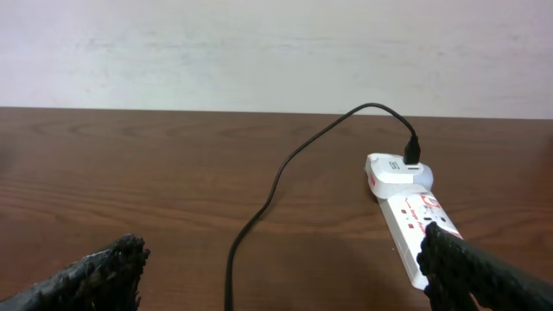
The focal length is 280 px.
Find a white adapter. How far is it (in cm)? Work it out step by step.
Location: (400, 181)
Endpoints: (388, 225), (438, 203)
Size in the image = √((438 − 388)² + (225 − 203)²) = 55 px
Real size ≈ 6.6 cm
Depth = focal length × real size ÷ size in the image = 280 × 6.6 ÷ 55 = 33.6 cm
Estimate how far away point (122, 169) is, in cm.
43.1
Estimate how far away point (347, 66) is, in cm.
56.2
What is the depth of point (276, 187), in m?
0.396
